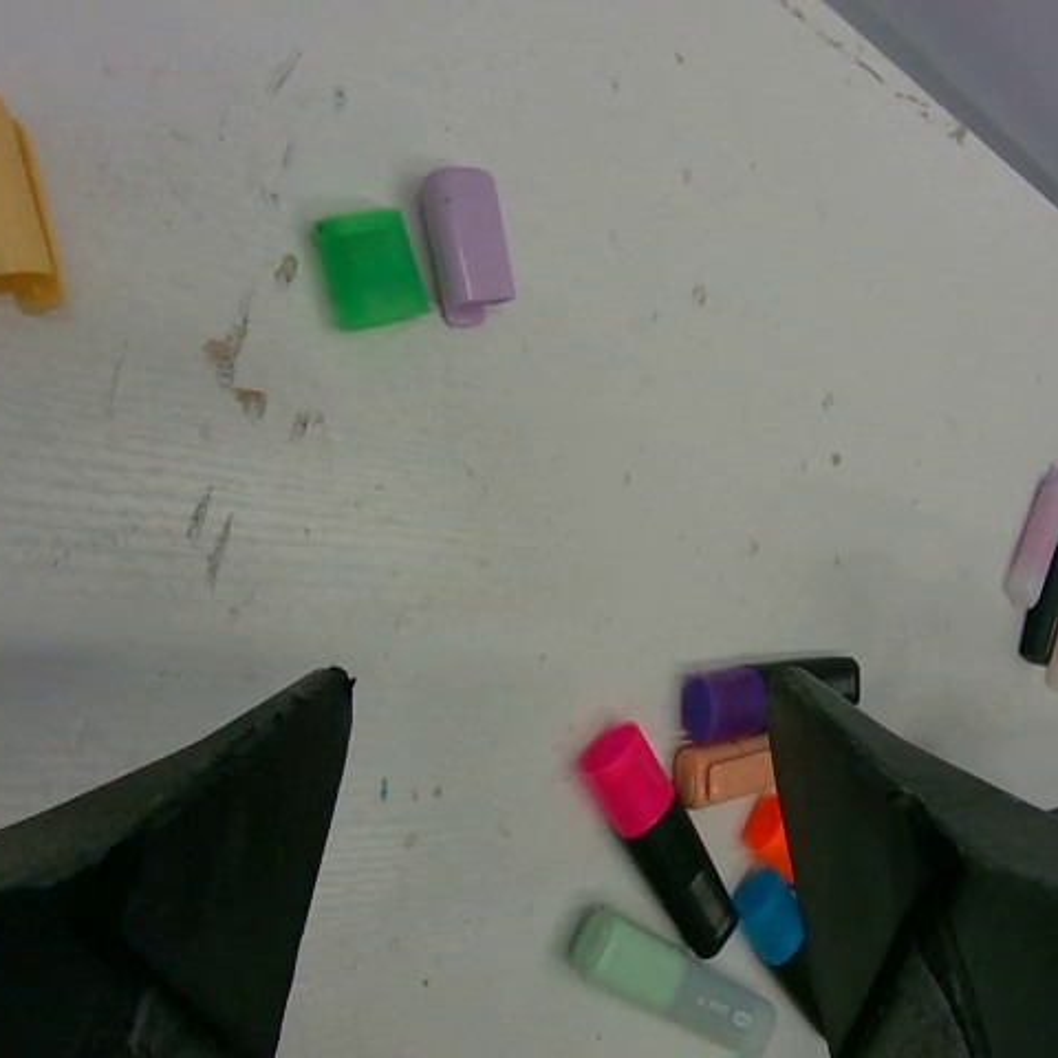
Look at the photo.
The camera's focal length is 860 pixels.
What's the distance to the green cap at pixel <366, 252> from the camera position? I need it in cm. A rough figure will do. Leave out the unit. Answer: 24
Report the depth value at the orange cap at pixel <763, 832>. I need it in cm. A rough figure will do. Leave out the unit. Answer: 35
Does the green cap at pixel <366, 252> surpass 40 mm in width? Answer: nope
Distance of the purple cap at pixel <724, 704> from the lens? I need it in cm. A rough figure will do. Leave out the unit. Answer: 33
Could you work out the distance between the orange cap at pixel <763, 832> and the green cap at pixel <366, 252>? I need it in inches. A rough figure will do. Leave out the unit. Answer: 10
